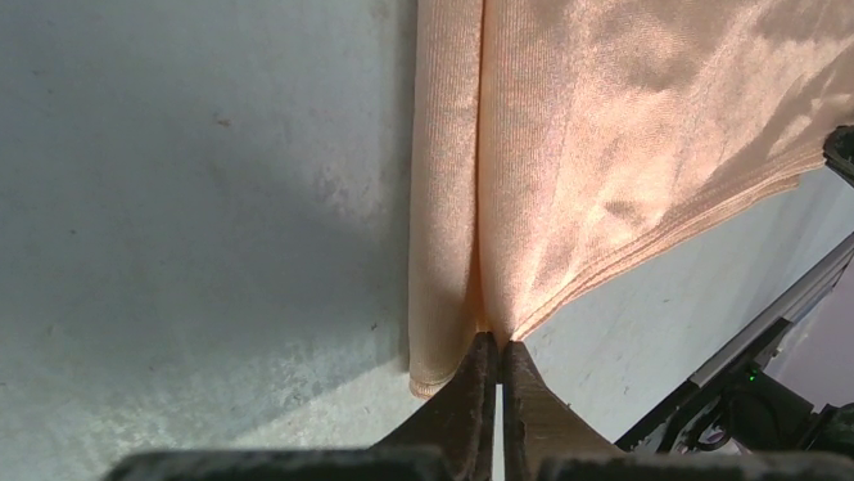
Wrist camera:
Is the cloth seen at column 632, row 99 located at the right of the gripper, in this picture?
Yes.

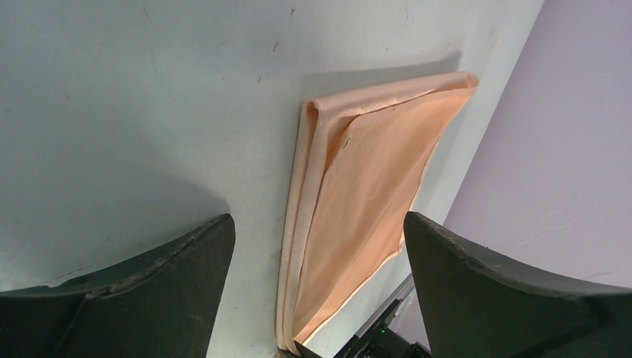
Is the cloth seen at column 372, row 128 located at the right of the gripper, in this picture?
Yes.

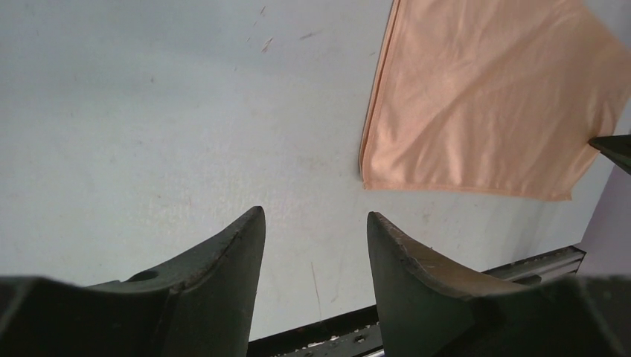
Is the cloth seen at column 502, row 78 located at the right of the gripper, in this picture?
Yes.

